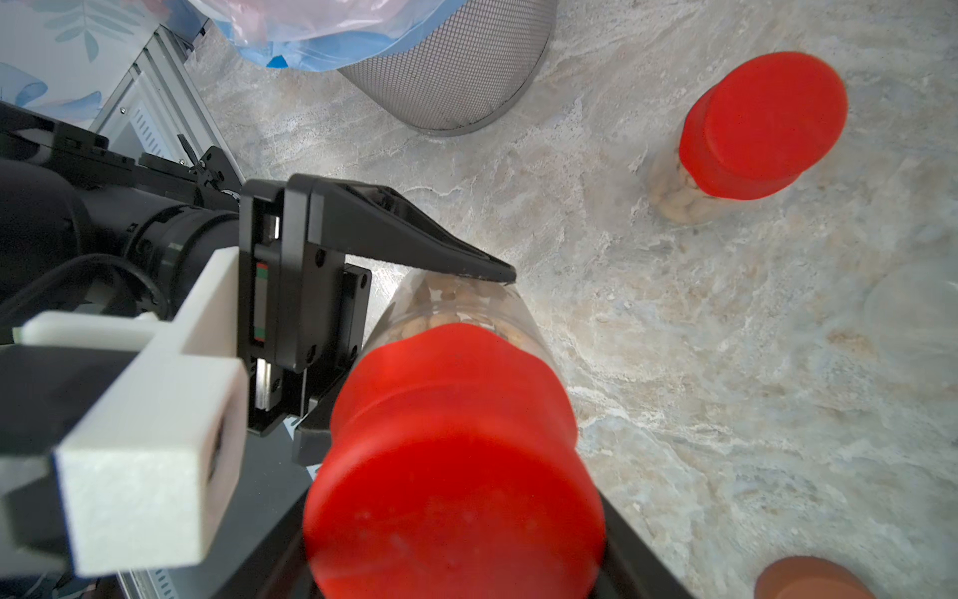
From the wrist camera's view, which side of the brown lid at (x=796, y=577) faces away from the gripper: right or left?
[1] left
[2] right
[2]
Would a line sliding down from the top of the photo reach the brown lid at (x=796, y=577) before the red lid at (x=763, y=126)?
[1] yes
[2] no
[2]
